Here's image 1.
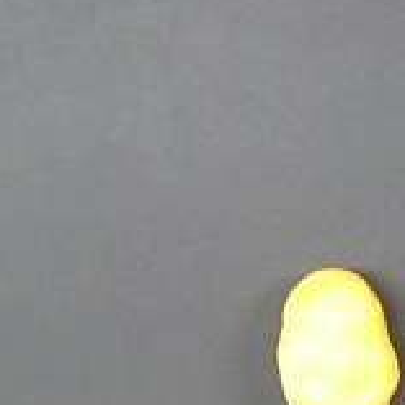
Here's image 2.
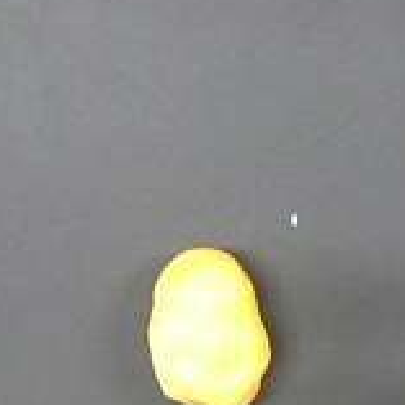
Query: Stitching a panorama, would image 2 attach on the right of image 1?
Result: yes
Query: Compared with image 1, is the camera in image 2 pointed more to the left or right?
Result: right
